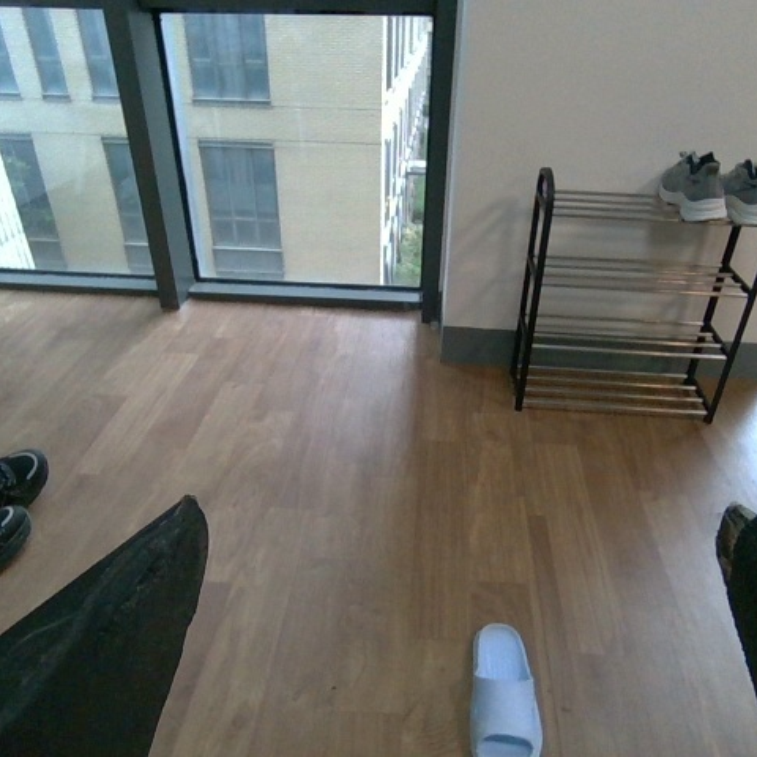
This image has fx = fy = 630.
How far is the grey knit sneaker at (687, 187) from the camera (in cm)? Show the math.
Physical span ≈ 11.8 cm
Opposite edges: (658, 193), (722, 182)
Span in the image = √((722 - 658)² + (193 - 182)²) = 65 px
Distance from the camera = focal length · physical span / span in the image = 630 · 11.8 / 65 = 114.4 cm
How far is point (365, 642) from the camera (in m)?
0.86
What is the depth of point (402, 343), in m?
1.58
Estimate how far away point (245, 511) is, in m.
1.07
